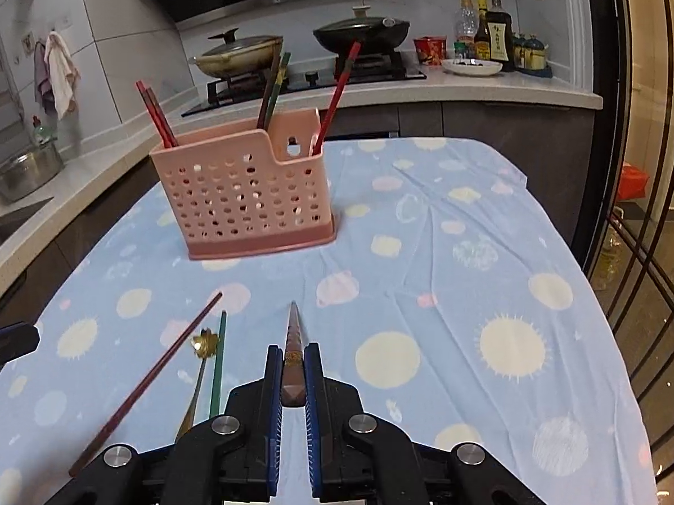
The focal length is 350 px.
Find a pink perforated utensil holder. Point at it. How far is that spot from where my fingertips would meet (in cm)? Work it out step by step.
Where the fingertips would meet: at (297, 367), depth ≈ 12.9 cm
Pink perforated utensil holder: at (247, 191), depth ≈ 35.9 cm
Forward = object depth - fingertip depth = 35.9 - 12.9 = 23.0 cm
Right of the fingertips ≈ -5.1 cm
Down from the fingertips ≈ -12.1 cm
Total distance = √(forward² + right² + down²) = √(23.0² + (-5.1)² + (-12.1)²) = 26.5 cm
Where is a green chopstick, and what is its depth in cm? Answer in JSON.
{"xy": [219, 359], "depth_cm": 29.3}
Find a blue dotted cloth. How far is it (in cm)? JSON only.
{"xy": [447, 300], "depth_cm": 29.3}
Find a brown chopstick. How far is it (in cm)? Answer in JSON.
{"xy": [138, 391], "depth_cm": 27.7}
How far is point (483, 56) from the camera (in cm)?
91.8
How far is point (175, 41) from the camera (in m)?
1.186
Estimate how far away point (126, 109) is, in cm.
94.5
